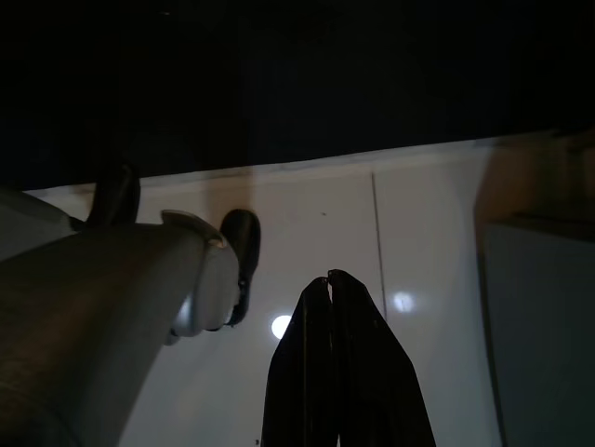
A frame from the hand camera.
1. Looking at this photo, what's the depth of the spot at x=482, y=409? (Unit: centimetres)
about 63.0 centimetres
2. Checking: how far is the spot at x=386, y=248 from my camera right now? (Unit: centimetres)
about 61.6 centimetres
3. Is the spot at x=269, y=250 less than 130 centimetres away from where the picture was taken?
yes
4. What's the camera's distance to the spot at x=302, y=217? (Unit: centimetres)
about 61.3 centimetres
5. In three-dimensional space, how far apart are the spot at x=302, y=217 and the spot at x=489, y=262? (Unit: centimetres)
about 30.1 centimetres
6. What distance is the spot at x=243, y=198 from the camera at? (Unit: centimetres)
about 61.3 centimetres
